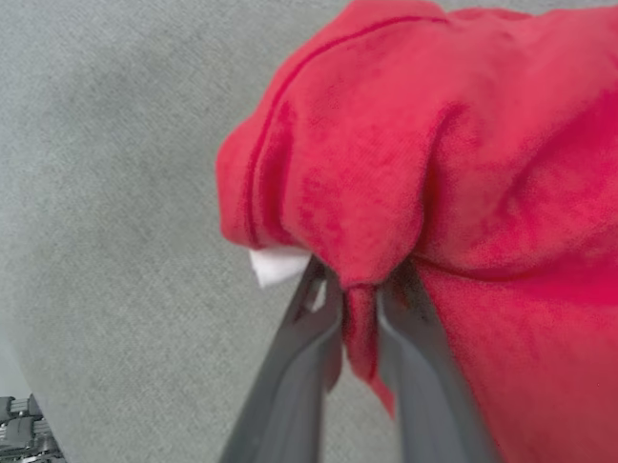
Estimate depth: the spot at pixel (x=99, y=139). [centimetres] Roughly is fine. about 24 cm
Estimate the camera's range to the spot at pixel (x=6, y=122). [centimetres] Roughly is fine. about 29 cm
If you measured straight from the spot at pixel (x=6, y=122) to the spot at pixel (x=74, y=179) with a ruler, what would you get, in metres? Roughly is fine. about 0.08 m
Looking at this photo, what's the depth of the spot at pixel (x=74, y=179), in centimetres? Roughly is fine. about 25 cm
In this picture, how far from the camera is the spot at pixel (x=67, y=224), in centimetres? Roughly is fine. about 24 cm
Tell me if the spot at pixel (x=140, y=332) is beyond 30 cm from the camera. no
